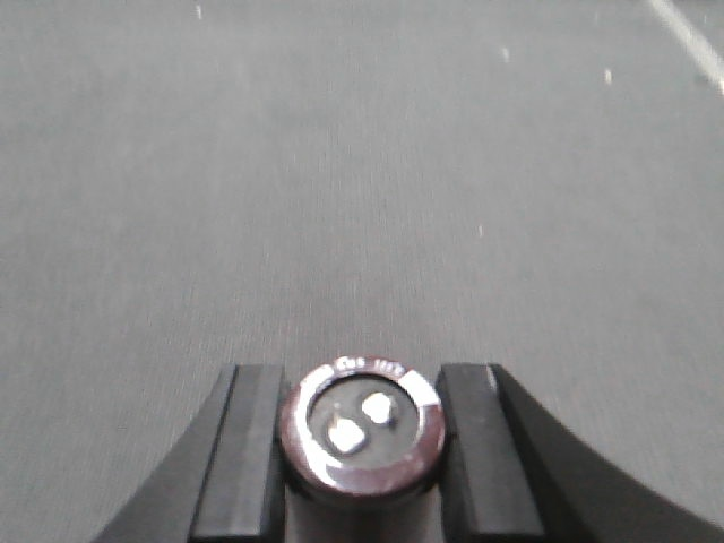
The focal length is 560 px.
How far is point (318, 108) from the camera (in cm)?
48.3
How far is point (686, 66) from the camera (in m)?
0.564
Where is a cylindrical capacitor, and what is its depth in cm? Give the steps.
Location: (363, 421)
Opposite edges: (283, 449), (441, 449)
Apparent size = 441 - 283 = 158 px
True size ≈ 2.6 cm
Distance from the camera = focal length × true size / apparent size = 560 × 2.6 / 158 = 9.2 cm
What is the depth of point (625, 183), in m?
0.438
